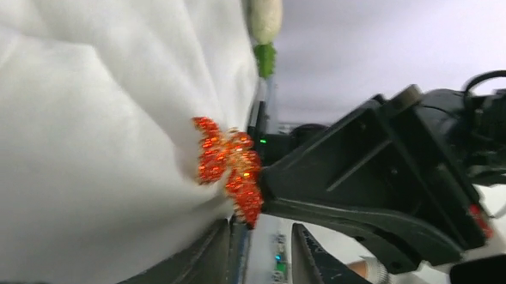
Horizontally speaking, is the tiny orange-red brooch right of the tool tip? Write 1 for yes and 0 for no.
0

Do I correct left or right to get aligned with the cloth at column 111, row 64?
left

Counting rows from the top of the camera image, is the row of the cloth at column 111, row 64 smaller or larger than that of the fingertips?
smaller

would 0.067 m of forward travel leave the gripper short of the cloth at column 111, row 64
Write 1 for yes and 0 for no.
1

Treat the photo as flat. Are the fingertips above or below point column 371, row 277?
above

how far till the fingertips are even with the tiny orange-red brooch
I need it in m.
0.012

